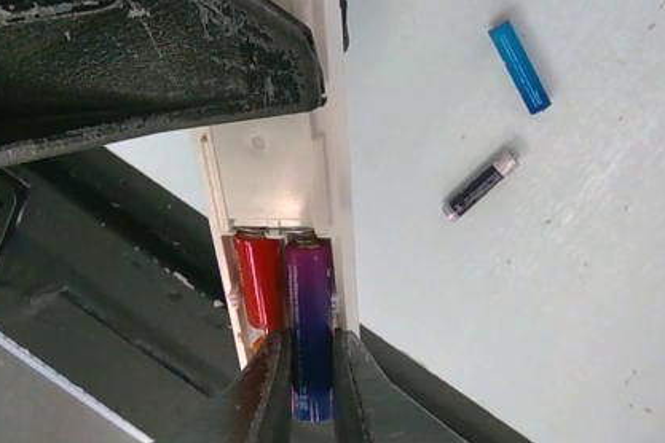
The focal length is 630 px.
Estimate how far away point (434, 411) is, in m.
0.37
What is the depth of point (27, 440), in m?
0.46
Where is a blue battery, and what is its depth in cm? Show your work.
Pixel: (504, 35)
Edge pixels: (498, 24), (542, 111)
Size in pixels = √((542 − 498)² + (111 − 24)²) = 97 px
Physical size ≈ 4.3 cm
Distance from the camera = focal length × physical size ÷ size in pixels = 630 × 4.3 ÷ 97 = 27.9 cm
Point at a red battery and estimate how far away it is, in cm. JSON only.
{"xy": [259, 254], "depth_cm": 13.7}
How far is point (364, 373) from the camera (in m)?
0.11
